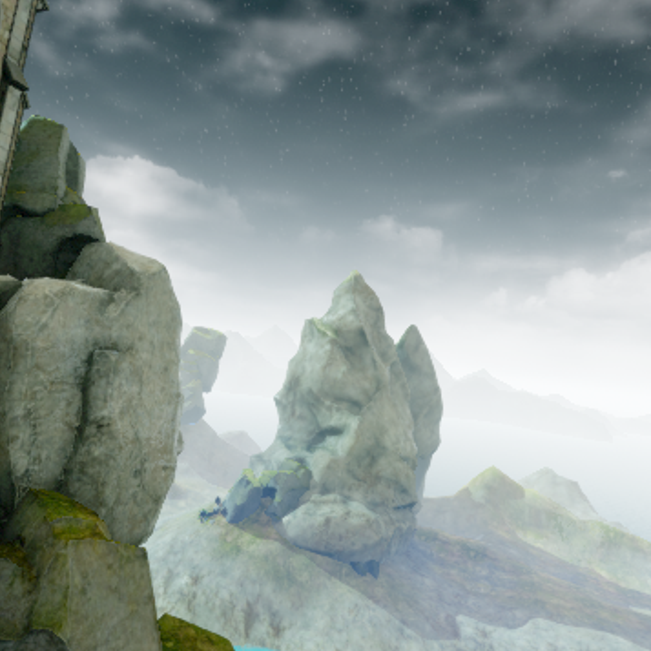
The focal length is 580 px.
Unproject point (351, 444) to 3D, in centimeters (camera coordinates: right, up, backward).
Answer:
(228, -1168, -6292)

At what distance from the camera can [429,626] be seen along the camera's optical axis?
5316cm

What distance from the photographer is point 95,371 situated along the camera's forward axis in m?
20.1

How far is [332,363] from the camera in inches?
2684

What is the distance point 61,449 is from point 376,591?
41859 millimetres

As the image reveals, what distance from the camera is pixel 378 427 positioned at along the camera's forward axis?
65.0m

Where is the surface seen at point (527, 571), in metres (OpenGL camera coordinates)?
(20.22, -24.44, -66.30)

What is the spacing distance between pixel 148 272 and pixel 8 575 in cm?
1133

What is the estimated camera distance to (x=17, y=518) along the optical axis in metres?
17.6

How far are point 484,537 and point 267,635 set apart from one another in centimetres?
3329

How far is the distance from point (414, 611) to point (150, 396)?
4025 cm

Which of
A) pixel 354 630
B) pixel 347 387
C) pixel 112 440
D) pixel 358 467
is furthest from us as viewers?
pixel 347 387

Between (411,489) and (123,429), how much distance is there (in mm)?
48238

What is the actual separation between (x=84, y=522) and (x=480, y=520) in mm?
69477

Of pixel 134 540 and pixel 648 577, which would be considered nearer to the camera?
pixel 134 540

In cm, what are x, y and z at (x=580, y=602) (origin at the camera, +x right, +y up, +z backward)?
(2275, -2448, -5978)

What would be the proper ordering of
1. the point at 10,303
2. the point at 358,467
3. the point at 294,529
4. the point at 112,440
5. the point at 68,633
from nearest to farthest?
the point at 68,633
the point at 10,303
the point at 112,440
the point at 294,529
the point at 358,467

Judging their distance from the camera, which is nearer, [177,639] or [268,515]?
[177,639]

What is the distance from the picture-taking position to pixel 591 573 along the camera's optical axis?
72.8 metres

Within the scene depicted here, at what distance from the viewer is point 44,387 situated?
60.7 ft

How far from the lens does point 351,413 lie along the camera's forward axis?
65.9 meters

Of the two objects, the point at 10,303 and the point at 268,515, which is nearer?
the point at 10,303

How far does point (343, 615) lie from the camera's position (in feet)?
171
